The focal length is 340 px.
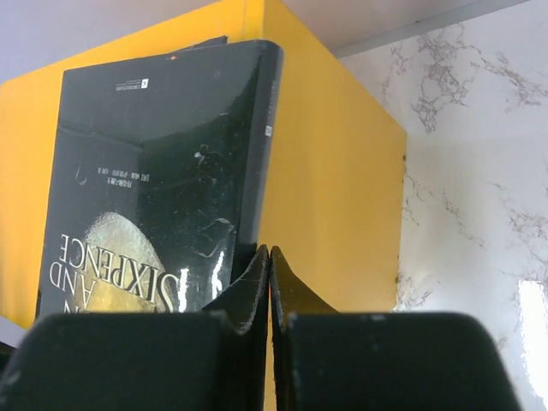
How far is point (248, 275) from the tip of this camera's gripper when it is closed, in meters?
0.041

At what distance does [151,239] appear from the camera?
0.153 m

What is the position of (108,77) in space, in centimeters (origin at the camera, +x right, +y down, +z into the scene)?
(-8.8, -6.9, 17.7)

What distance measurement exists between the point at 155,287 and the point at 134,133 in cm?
7.5

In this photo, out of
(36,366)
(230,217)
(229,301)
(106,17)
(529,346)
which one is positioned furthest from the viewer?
(106,17)

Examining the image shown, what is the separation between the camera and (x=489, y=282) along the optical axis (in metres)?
0.403

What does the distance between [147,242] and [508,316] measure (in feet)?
1.405

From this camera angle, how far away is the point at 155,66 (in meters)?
0.159

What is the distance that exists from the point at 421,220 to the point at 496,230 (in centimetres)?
8.5

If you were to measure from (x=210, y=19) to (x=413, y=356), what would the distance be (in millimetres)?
195

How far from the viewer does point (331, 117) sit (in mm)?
238

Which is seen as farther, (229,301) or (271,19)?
(271,19)

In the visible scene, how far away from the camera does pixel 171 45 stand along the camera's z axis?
0.639 feet

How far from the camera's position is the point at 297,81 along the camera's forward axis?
19.3 cm

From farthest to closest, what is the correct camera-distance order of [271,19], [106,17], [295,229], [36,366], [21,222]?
[106,17] → [21,222] → [295,229] → [271,19] → [36,366]

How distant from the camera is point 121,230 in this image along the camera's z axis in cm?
16.4

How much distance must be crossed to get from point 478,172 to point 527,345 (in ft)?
0.682

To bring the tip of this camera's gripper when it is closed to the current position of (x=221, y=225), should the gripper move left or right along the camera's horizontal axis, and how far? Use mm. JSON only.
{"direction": "left", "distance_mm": 19}

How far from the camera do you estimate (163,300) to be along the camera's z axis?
0.147m

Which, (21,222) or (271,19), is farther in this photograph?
(21,222)

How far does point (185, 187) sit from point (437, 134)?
40.1cm

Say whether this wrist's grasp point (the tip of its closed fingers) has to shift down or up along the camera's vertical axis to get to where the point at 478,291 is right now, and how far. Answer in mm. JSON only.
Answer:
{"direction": "down", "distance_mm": 84}

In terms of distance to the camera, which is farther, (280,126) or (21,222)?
(21,222)

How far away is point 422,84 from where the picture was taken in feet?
1.485

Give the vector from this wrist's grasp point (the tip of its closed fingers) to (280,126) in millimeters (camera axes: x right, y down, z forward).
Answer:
(6, -63, 30)

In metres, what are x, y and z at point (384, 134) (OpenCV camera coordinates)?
(0.121, -0.077, 0.362)

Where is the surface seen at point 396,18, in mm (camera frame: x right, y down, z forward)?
(172, -261, 461)
